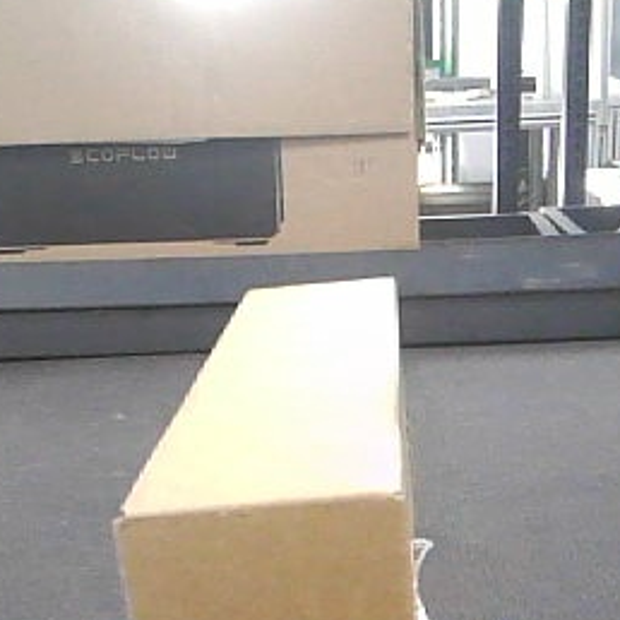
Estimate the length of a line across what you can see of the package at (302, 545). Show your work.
Real size ≈ 5.4 cm
Endpoints: (118, 560), (412, 537)
Size in the image = √((412 − 118)² + (560 − 537)²) = 295 px
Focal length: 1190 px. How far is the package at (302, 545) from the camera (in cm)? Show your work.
Distance from the camera = focal length × real size / size in the image = 1190 × 5.4 / 295 = 21.8 cm
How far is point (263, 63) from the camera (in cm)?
92.3
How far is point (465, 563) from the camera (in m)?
0.567
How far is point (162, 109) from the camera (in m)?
0.932
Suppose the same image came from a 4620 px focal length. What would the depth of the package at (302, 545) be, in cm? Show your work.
Distance from the camera = focal length × real size / size in the image = 4620 × 5.4 / 295 = 84.6 cm
